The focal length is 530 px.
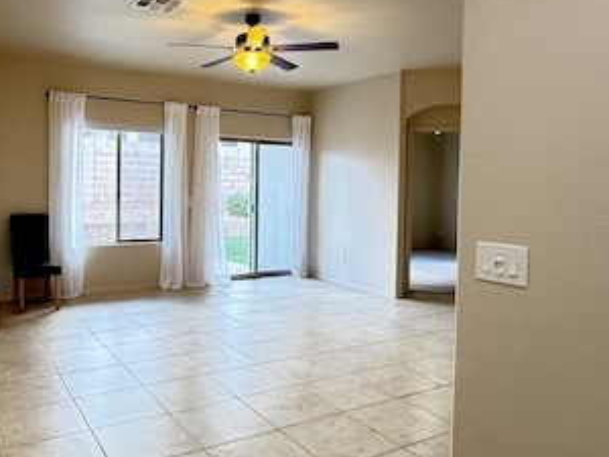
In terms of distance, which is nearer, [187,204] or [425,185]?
[187,204]

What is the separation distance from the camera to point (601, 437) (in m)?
1.56

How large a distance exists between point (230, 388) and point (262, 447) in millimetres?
779

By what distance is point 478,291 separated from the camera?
1810mm

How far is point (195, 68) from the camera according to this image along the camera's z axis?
578 centimetres

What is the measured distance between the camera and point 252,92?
6.90m

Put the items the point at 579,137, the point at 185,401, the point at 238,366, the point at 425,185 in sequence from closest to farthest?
the point at 579,137
the point at 185,401
the point at 238,366
the point at 425,185

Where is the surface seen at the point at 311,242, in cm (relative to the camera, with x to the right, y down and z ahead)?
(4, 18, 762)

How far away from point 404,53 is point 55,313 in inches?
168

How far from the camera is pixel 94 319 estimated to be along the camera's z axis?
4.89 metres

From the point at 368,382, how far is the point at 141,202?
3.74m

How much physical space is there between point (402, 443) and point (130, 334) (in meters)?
2.57

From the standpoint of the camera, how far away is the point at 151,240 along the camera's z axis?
635 centimetres

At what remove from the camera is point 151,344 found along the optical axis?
4.28 meters

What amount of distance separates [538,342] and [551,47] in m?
0.84

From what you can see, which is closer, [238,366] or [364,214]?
[238,366]

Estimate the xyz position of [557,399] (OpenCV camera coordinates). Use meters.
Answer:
(0.69, 0.47, 1.64)

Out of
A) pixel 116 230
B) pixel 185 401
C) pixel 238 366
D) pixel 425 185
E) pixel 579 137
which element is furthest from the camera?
pixel 425 185

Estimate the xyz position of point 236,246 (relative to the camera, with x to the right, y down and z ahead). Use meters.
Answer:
(-1.03, 0.24, 7.60)

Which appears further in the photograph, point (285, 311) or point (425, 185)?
point (425, 185)

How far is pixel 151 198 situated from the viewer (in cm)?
631

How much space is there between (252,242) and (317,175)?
1.30m

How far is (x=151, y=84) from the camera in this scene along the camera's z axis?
19.9ft
